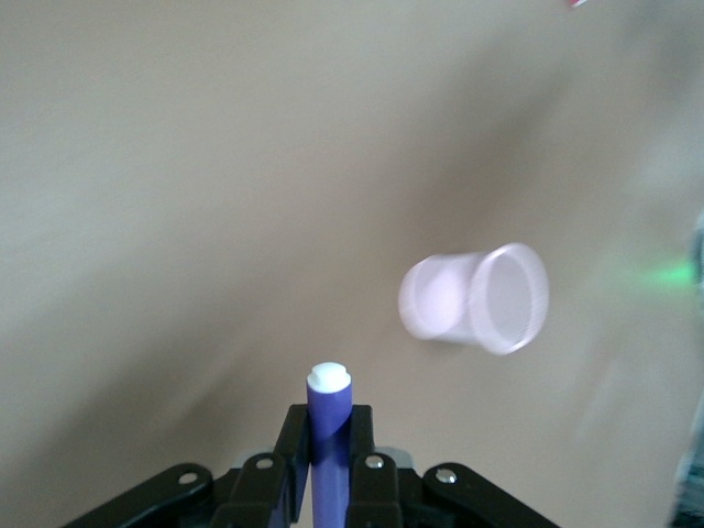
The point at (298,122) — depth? ~37.4 cm
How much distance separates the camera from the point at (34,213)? ~26.6 cm
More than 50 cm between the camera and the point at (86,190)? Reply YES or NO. NO
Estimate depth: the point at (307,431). ~15.2 cm
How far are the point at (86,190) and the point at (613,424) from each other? ~75.5 cm
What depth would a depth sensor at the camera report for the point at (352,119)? ~40.7 cm
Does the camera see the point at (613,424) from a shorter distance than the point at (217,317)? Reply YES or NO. NO
